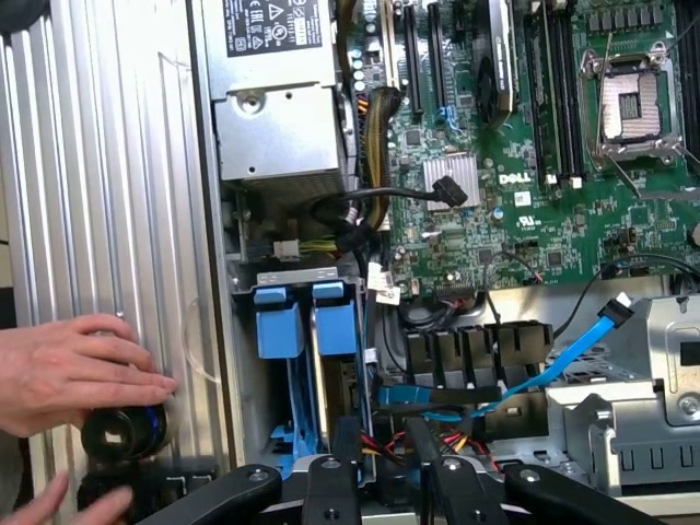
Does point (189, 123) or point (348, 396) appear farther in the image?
point (189, 123)

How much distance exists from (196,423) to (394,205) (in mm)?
277

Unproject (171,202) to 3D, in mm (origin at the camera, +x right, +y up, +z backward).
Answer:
(-170, 62, -409)

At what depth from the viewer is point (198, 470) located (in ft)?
1.33

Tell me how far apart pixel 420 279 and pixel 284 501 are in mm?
295

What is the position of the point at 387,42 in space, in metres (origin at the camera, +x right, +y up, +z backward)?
(0.032, 0.189, -0.359)

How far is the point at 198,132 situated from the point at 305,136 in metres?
0.06

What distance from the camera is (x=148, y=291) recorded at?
410 millimetres

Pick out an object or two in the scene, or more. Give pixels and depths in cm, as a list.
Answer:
- ribbed panel (111, 197): 41.2 cm
- blue-framed disk (334, 329): 23.9 cm

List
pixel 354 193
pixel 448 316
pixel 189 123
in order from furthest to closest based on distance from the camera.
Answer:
pixel 189 123 > pixel 448 316 > pixel 354 193

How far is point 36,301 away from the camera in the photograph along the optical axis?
41.3 centimetres

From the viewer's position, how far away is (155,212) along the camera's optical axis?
413mm

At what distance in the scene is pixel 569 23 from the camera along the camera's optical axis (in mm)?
359

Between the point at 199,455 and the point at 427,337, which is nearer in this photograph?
the point at 427,337

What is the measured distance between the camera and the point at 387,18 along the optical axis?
36.0 cm

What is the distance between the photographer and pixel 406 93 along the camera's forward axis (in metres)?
0.37

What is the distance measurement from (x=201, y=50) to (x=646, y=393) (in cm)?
35.0

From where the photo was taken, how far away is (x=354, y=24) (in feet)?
1.21
